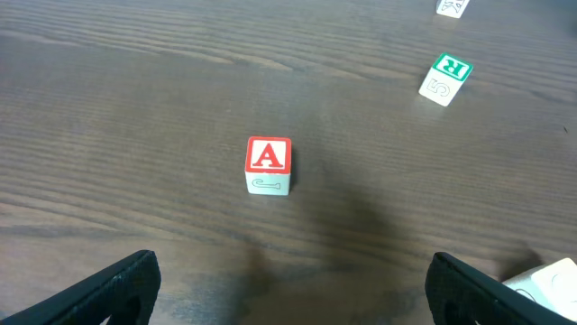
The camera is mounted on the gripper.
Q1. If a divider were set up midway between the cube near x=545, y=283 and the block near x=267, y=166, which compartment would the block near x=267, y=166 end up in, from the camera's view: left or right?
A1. Left.

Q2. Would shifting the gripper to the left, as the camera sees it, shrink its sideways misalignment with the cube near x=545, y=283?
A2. No.

